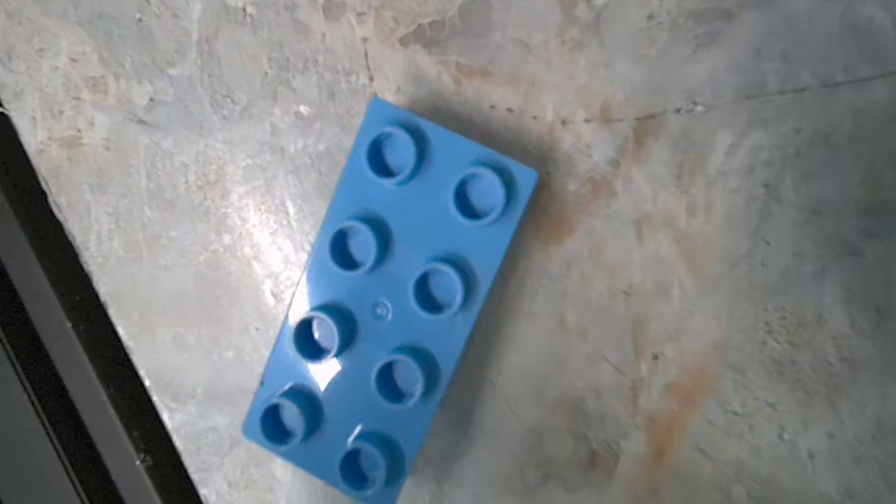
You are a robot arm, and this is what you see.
What is the true length of the blue two-by-four brick, not its size in pixels? Round it. Don't use digits.
=> Six centimetres.
What would you say the width of the blue two-by-four brick is? Round it. Don't use digits.
=> Three centimetres.
If I'm looking through this camera, how far away is the blue two-by-four brick? Round it. Don't use digits.
=> Eleven centimetres.
